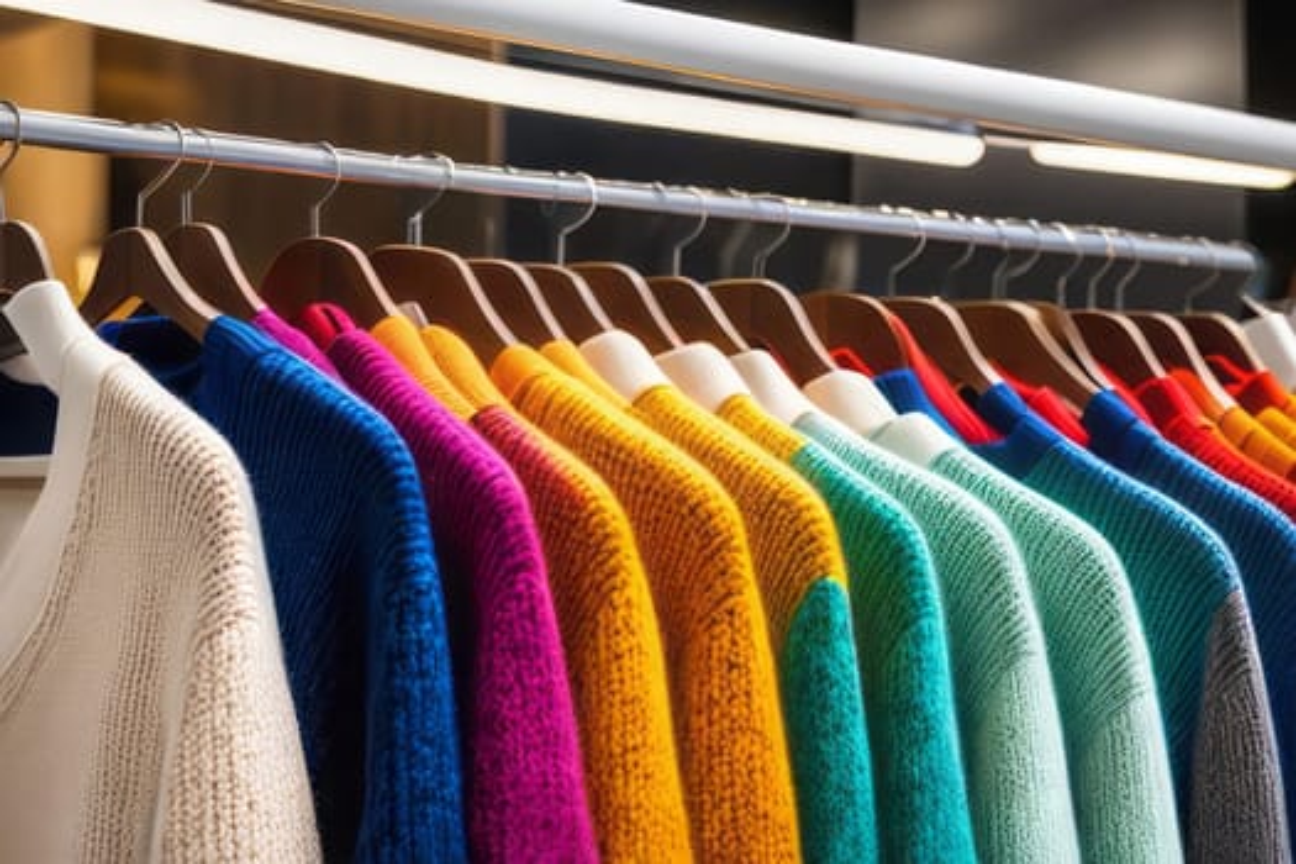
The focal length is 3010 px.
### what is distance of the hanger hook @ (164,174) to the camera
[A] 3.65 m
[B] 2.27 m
B

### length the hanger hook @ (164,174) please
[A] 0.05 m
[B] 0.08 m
B

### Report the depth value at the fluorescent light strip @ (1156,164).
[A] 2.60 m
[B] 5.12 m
A

